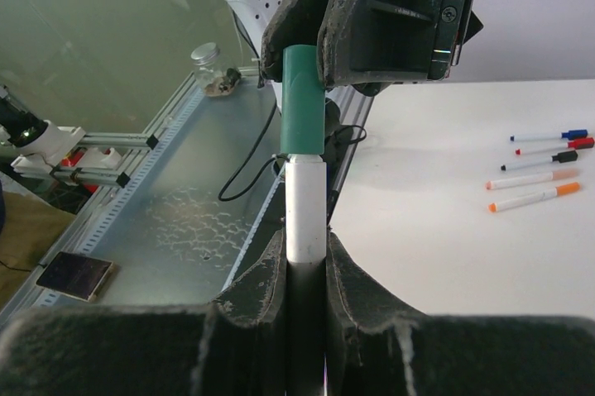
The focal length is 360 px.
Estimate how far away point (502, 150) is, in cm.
58.0
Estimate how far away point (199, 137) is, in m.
0.843
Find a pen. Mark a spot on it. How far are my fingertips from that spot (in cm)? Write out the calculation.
Where the fingertips would meet: pixel (307, 239), depth ~ 14.9 cm
Pen: pixel (565, 189), depth ~ 50.1 cm
Ahead = object depth - fingertip depth = 50.1 - 14.9 = 35.2 cm
Right of the fingertips ~ 36.2 cm
Down from the fingertips ~ -2.9 cm
Distance = sqrt(ahead**2 + right**2 + down**2) = sqrt(35.2**2 + 36.2**2 + (-2.9)**2) = 50.6 cm
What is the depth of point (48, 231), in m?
0.878
